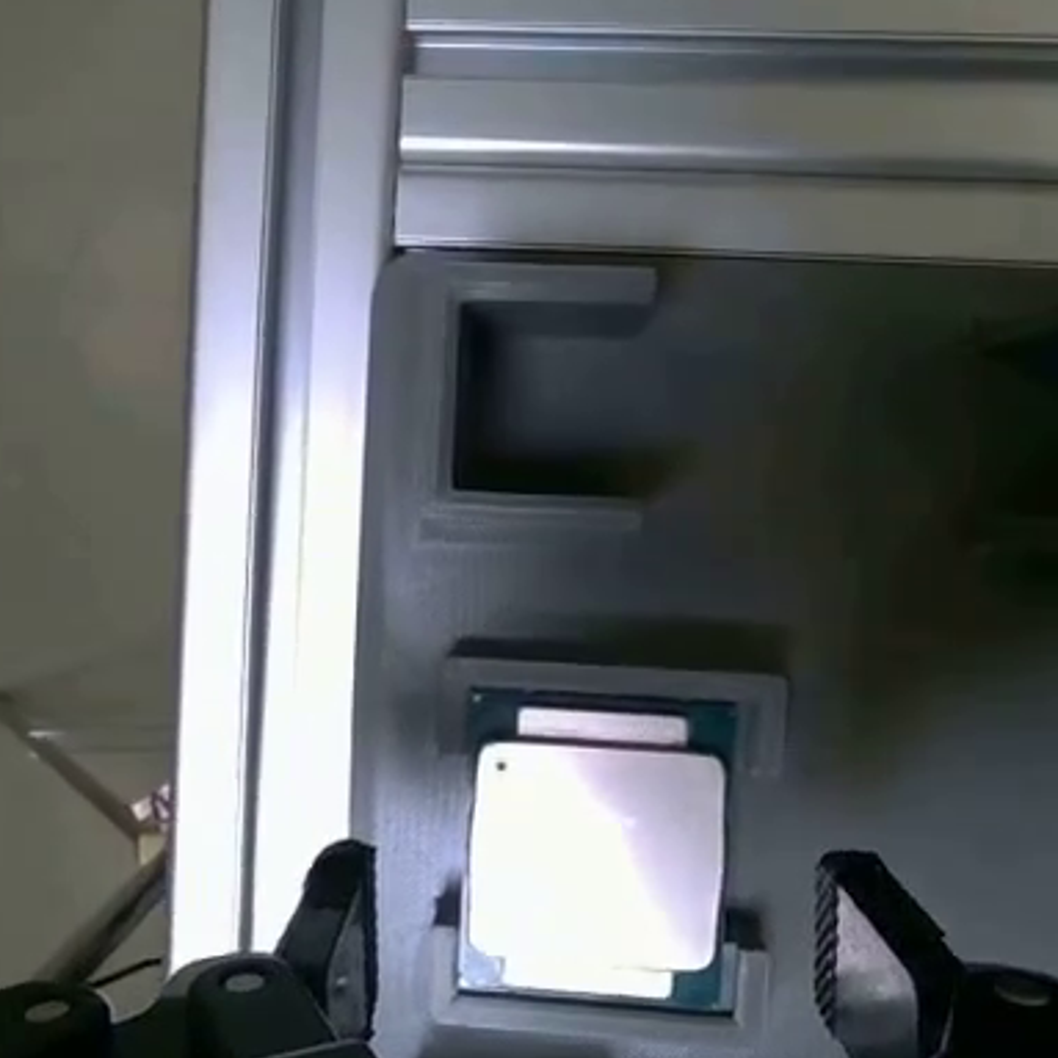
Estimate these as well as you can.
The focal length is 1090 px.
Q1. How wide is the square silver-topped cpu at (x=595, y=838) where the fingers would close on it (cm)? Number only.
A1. 4.1

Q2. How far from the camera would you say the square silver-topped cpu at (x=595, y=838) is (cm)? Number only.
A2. 17.7

